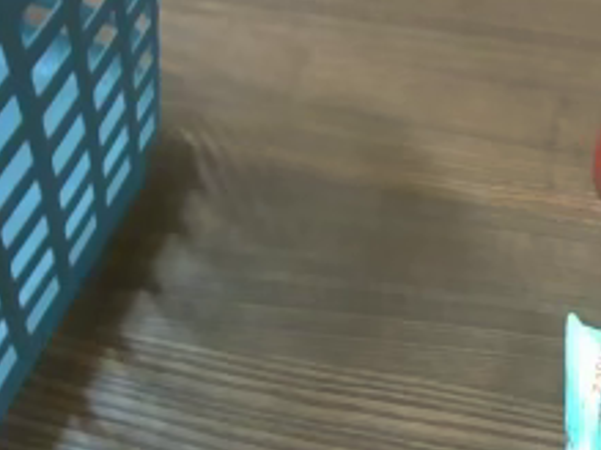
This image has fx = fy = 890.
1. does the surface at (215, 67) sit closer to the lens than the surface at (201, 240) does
No.
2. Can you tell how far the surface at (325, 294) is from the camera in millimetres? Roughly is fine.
469 millimeters.
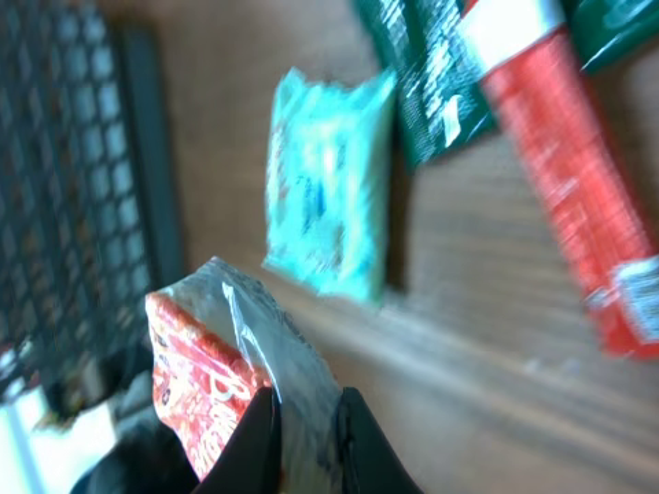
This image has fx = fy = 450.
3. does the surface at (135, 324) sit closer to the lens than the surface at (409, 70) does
No.
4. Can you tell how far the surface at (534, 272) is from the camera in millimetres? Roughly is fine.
195 millimeters.
